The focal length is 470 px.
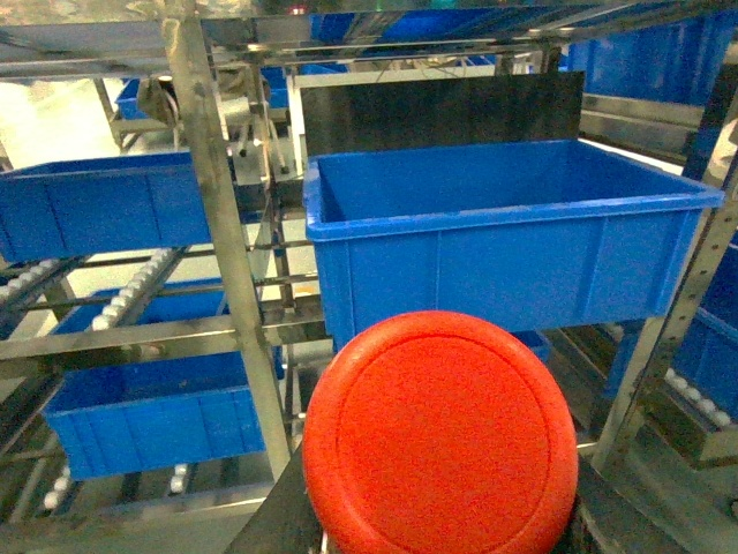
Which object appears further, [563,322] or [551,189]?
[551,189]

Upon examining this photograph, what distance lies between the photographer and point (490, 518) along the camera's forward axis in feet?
0.210

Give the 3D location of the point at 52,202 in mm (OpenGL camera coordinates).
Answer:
(-634, 168, -907)

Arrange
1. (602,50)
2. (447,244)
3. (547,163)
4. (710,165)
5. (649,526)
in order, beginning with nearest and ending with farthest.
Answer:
(649,526) < (447,244) < (710,165) < (547,163) < (602,50)

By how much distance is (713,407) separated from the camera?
0.903 meters

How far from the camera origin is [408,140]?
797 millimetres

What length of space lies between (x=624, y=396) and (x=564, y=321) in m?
0.406

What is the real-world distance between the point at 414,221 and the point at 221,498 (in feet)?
2.271

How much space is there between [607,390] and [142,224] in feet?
3.202

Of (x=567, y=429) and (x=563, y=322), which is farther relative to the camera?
(x=563, y=322)

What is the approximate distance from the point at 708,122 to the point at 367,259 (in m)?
0.491

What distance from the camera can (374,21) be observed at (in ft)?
1.805

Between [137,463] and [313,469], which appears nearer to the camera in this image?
[313,469]

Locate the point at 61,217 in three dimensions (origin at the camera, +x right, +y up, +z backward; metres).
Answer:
(-0.626, 0.140, -0.921)

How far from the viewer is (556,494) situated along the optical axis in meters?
0.065

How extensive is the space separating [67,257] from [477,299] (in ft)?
2.883

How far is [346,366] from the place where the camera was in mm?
68

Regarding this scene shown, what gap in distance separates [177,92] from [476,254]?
36.0cm

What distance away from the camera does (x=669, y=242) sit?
545 millimetres

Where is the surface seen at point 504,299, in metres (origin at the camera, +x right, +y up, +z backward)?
(0.150, -0.013, -0.551)

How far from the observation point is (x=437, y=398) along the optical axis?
0.066m

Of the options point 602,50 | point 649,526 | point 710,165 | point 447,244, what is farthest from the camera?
point 602,50

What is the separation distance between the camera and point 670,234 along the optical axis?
0.540 metres
